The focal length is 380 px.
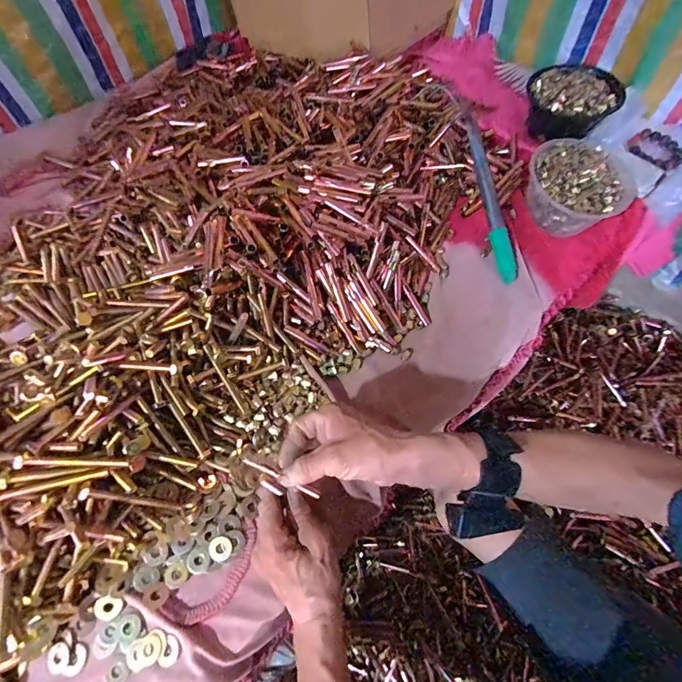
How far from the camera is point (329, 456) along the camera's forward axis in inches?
13.77

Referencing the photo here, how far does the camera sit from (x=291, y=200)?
0.530m

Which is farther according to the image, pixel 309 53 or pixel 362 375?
pixel 309 53

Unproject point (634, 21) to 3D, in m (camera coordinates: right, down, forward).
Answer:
(0.507, -0.552, 0.655)

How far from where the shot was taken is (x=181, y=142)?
69.3 cm

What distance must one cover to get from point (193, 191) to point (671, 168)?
2.732 ft

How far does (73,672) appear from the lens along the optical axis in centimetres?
37.6

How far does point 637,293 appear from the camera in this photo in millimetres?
1013

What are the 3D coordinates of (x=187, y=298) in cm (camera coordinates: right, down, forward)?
(-19.8, -5.4, 48.8)

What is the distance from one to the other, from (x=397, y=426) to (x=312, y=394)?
0.382 ft

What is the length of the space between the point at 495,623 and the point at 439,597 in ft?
0.355

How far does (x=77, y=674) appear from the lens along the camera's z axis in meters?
0.376

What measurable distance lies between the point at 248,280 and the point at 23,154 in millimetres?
584

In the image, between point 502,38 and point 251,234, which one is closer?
point 251,234

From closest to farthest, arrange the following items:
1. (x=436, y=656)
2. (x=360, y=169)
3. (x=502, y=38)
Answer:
1. (x=360, y=169)
2. (x=436, y=656)
3. (x=502, y=38)

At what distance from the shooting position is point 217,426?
0.477m

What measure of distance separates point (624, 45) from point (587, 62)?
63 mm

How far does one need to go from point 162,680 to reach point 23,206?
0.757 meters

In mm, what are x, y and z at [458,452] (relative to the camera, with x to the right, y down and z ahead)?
(108, 103, 350)

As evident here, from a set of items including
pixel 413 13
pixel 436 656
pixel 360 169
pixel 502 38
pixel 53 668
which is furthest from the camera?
pixel 413 13

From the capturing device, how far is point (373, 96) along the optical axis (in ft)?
2.082

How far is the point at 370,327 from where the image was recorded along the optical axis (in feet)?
1.757
